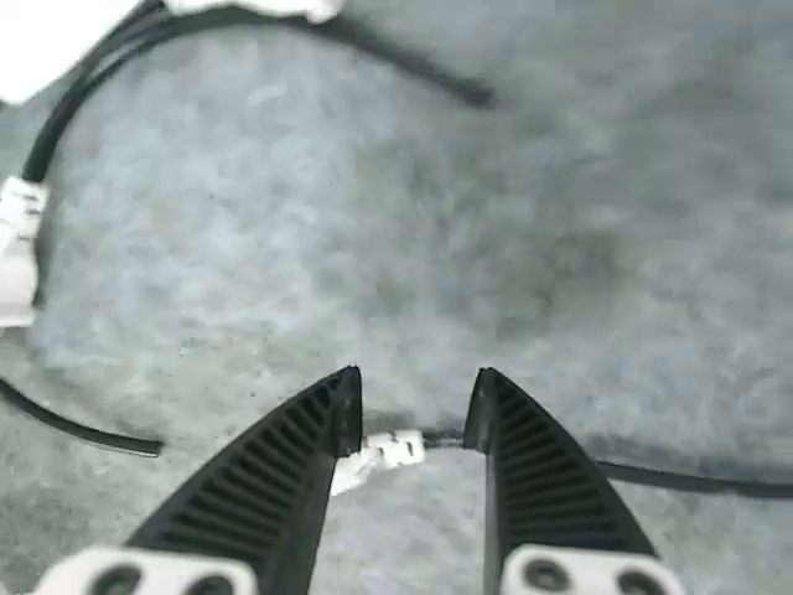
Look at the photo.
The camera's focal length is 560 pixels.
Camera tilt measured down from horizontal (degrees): 73°
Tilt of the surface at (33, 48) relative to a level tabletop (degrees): 4°
